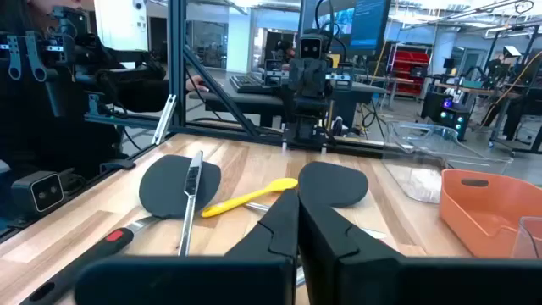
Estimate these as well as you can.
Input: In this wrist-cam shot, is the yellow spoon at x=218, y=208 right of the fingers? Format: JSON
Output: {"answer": false}
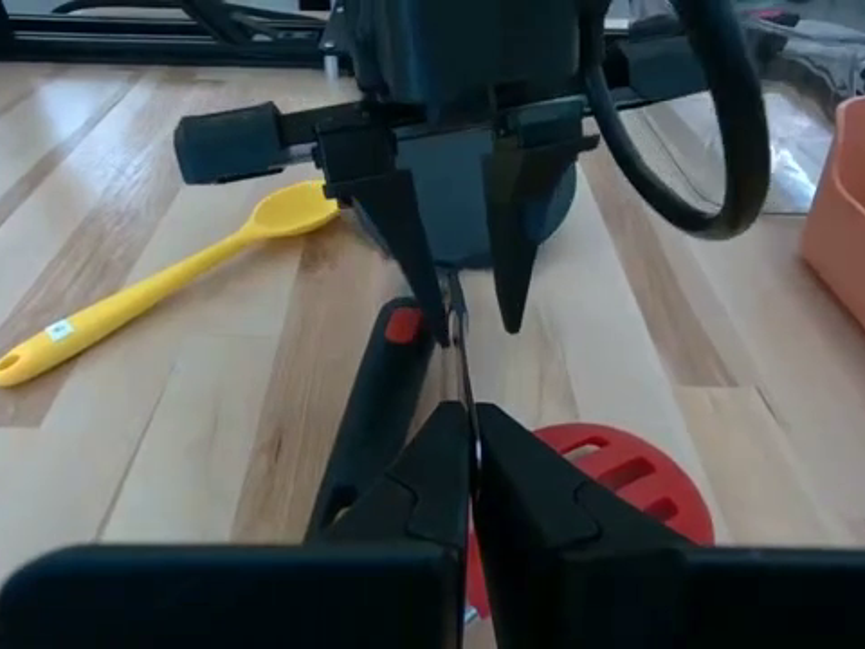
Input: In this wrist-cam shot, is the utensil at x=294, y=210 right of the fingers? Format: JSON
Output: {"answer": false}
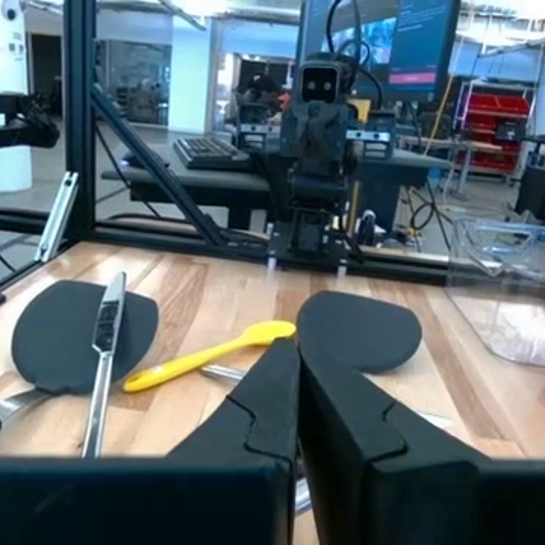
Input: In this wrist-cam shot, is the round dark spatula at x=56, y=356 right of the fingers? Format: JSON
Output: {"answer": false}
